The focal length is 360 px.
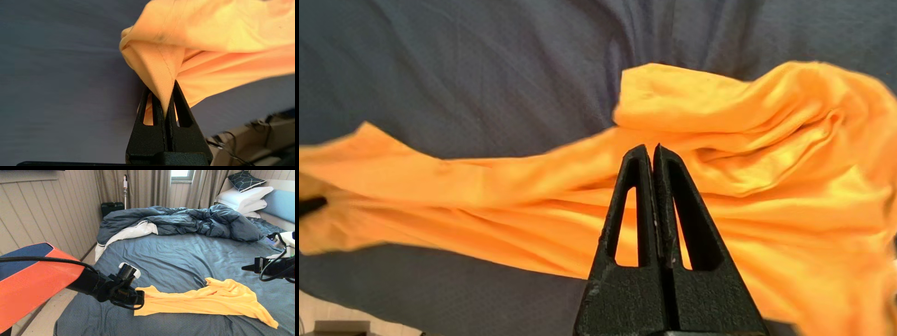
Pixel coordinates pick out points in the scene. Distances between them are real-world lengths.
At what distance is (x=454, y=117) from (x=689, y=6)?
0.830 feet

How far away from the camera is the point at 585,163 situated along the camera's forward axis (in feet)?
1.024

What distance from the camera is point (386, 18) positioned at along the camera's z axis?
0.416m

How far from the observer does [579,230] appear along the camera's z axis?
1.029 ft

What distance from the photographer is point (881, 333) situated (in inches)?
8.84

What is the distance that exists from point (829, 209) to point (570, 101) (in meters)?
0.230

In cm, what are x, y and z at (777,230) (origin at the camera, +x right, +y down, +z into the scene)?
(12.9, 4.5, 25.0)

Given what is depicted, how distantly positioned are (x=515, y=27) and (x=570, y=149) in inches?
5.56

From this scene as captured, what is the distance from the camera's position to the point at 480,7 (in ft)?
1.240

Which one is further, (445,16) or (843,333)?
(445,16)

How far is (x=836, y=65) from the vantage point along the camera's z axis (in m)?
0.279

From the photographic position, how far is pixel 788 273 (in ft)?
0.789

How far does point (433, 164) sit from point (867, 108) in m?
0.383

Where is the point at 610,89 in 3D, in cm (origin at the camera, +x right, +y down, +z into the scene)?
(1.1, -7.2, 33.1)

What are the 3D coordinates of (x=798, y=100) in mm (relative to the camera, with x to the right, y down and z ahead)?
(143, -48, 247)

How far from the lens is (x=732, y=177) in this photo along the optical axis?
0.843ft

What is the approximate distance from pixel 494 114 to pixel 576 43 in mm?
107

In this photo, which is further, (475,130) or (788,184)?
(475,130)

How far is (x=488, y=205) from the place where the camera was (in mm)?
334

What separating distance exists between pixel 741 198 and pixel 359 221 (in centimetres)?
36.8

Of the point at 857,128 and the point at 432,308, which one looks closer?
the point at 857,128
